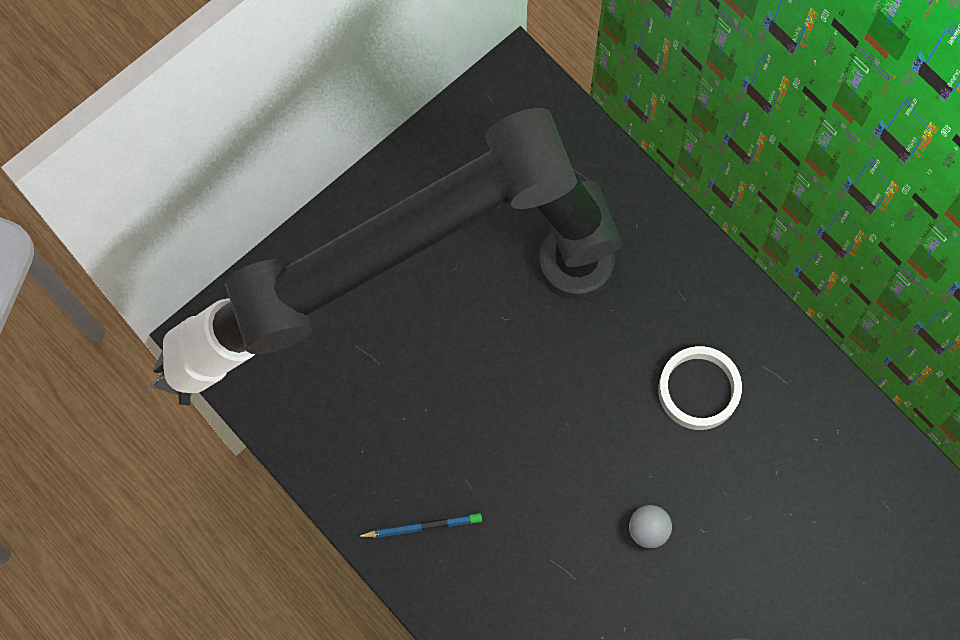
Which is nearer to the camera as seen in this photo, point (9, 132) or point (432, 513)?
point (432, 513)

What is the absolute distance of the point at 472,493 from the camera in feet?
6.23

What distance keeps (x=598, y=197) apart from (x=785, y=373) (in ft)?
1.06

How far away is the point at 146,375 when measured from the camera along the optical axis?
2.68 metres

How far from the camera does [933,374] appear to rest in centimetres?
225.5

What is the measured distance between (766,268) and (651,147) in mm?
252

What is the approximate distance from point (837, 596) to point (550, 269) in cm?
49.1

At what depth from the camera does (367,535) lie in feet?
6.17

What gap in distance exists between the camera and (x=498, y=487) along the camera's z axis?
1899 mm

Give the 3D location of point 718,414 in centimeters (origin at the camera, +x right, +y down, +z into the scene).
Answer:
(27.1, 10.7, 189.4)

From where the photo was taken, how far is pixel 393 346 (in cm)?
194.5

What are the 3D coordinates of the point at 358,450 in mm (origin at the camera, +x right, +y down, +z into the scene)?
(-140, 150, 1913)

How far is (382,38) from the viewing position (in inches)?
69.86

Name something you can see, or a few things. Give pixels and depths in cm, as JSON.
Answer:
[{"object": "ball", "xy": [650, 526], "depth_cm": 183.8}]

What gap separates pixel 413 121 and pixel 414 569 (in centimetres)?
54.1

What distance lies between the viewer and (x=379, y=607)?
257.8 centimetres

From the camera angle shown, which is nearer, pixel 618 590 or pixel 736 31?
pixel 618 590
